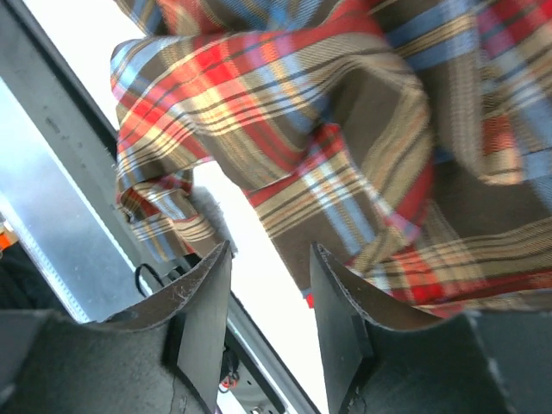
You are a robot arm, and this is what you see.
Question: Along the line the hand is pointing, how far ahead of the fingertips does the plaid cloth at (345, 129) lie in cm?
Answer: Roughly 4.9 cm

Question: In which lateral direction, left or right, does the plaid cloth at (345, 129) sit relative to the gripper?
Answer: Right

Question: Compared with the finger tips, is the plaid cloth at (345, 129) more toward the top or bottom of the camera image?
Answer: Top

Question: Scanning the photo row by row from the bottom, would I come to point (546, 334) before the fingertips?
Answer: Yes

